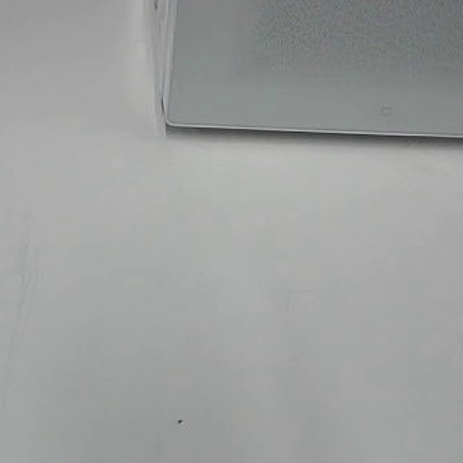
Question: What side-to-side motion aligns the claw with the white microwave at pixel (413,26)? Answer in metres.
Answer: 0.119m to the right.

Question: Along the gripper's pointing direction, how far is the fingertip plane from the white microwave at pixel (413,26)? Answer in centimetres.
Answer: Approx. 33.5cm.

